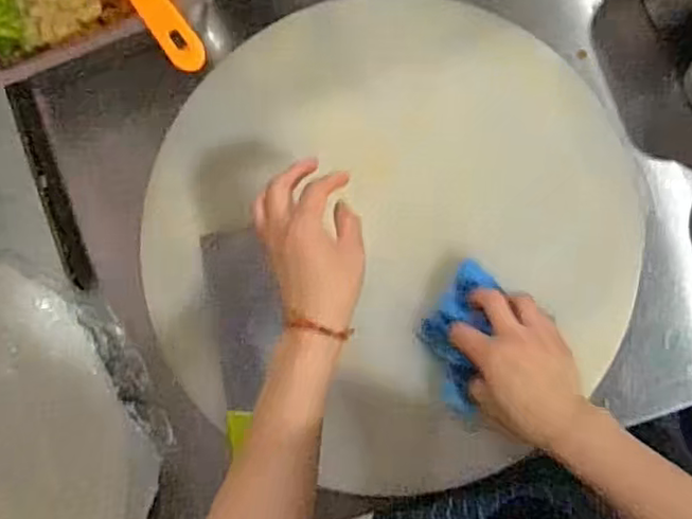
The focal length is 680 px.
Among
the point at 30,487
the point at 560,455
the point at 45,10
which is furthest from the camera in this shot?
the point at 45,10

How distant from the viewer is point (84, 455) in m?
0.617

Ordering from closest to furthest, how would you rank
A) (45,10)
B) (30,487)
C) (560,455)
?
(560,455), (30,487), (45,10)

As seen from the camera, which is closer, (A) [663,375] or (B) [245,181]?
(A) [663,375]

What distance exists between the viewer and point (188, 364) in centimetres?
67.4

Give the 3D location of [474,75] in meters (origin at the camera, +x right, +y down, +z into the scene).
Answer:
(0.124, -0.177, 0.653)

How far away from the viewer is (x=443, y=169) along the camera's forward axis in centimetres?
65.8

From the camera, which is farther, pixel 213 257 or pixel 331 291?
pixel 213 257

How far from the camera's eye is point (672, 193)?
606mm

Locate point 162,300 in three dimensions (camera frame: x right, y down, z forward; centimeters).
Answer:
(-17.8, 4.0, 67.5)

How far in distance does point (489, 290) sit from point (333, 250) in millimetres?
157

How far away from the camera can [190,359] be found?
0.674 m

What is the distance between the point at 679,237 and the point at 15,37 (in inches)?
25.15

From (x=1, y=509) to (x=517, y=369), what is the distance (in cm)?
44.9

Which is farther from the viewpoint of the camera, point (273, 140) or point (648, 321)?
point (273, 140)

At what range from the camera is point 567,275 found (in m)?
0.620

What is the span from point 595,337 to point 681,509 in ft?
0.653

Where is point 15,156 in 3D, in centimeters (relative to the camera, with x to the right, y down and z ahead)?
(-31.8, -10.0, 67.7)

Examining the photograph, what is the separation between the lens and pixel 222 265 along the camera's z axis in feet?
2.219

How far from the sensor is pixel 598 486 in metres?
0.469

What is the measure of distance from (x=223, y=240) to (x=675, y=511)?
45.2 centimetres

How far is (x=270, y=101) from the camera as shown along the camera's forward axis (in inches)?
26.91

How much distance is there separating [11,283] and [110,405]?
151 millimetres
